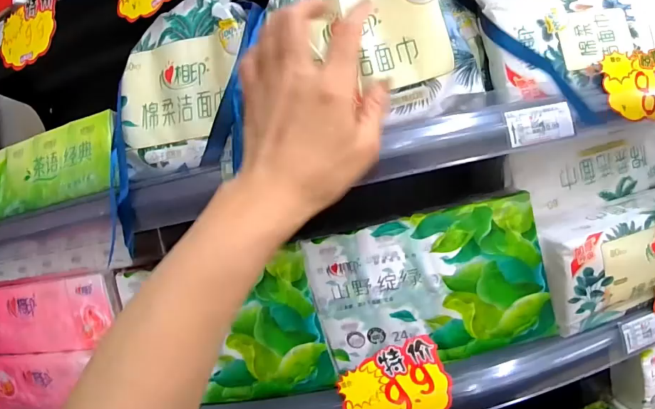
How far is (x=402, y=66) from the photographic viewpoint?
327 millimetres

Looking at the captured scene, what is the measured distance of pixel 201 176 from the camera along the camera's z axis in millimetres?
362

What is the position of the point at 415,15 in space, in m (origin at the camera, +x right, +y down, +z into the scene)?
(0.063, -0.147, 0.315)

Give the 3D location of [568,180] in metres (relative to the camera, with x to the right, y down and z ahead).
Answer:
(0.248, -0.022, 0.406)

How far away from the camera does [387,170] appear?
34.3 centimetres

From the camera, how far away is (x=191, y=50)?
1.176 feet

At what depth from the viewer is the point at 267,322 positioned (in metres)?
0.401

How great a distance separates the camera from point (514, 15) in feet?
1.126

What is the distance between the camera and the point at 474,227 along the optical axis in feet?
1.195

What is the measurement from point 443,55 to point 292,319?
0.872ft

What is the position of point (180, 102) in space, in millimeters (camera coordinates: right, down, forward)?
(-132, -82, 362)

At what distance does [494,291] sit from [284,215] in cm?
22.5

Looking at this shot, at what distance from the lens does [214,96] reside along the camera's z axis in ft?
1.175

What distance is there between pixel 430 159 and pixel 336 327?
0.178 m

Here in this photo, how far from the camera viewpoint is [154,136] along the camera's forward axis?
36.9 cm
